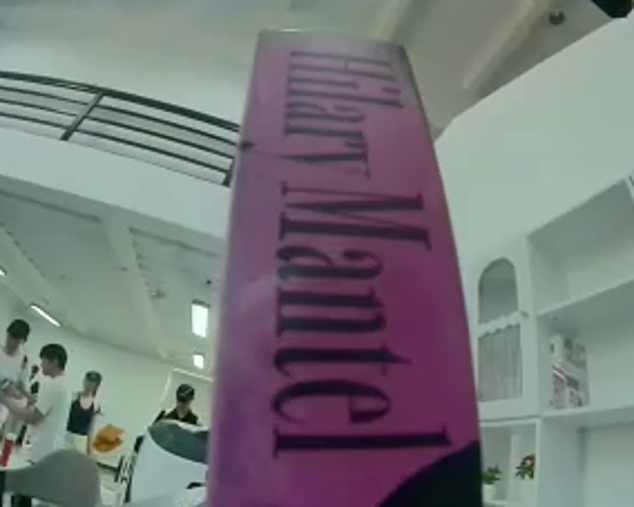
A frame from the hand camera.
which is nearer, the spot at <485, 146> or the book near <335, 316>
the book near <335, 316>
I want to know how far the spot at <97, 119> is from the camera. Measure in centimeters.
263.3 cm
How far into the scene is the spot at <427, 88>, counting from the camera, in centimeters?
445.8 cm
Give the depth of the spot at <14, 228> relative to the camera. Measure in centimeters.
289.5 cm
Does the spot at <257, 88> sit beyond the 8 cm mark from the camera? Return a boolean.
true
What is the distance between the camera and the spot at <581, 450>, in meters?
0.792 m
